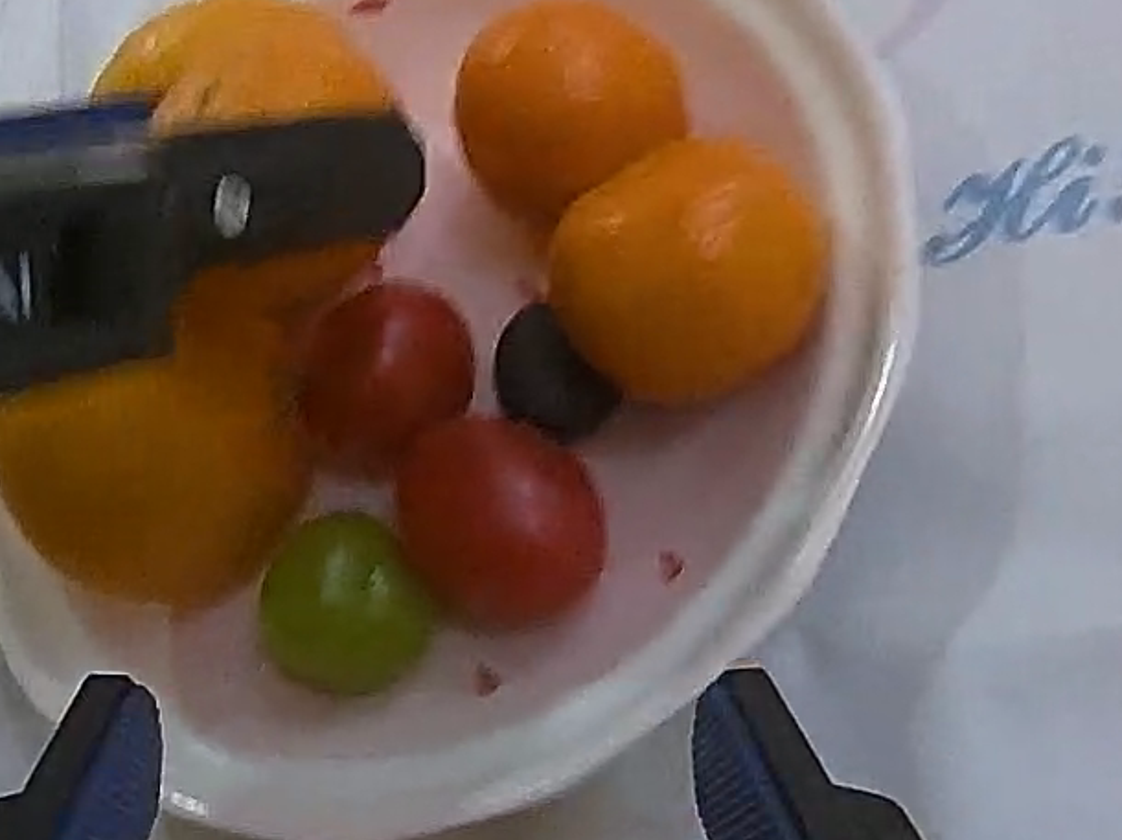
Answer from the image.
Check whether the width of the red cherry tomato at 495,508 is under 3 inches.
Yes
